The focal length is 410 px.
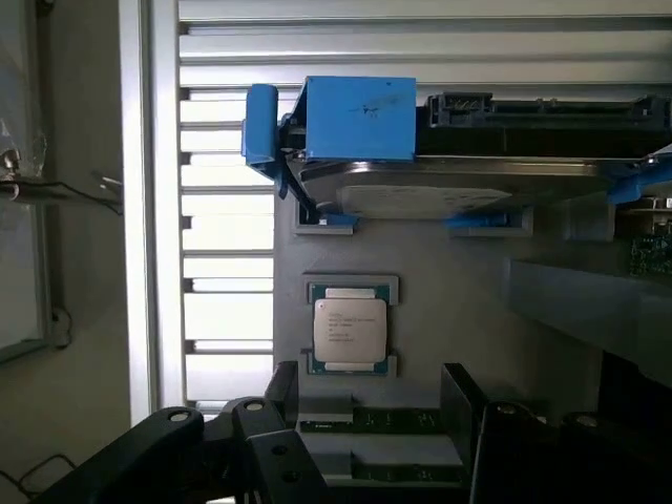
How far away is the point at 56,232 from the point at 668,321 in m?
1.28

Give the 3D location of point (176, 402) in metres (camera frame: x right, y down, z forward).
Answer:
(-0.102, 0.094, 0.266)

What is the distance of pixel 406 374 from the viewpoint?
255mm

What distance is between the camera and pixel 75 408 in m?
1.11

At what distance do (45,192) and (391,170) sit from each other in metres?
0.50

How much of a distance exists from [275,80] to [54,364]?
118.6 cm

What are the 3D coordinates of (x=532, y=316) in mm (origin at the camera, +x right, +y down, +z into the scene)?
(107, 32, 222)

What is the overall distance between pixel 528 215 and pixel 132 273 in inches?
9.26

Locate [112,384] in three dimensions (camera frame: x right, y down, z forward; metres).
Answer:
(-0.598, 0.344, 1.102)

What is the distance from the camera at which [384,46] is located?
25.3cm

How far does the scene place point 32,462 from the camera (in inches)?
44.36

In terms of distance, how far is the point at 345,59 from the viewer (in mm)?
255

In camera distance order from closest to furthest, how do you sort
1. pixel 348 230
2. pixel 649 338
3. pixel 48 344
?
pixel 649 338 < pixel 348 230 < pixel 48 344

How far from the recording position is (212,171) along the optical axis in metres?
0.26

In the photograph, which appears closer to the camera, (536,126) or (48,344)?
(536,126)

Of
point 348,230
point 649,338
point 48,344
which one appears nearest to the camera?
point 649,338

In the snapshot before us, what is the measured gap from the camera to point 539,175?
0.363 feet

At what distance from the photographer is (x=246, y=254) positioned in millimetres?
261

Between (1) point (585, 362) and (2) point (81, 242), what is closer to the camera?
(1) point (585, 362)

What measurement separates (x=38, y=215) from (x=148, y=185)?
97.4 cm

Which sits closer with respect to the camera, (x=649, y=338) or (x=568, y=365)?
(x=649, y=338)

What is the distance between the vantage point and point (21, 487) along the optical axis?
1133mm

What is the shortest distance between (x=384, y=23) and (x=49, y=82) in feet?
3.78
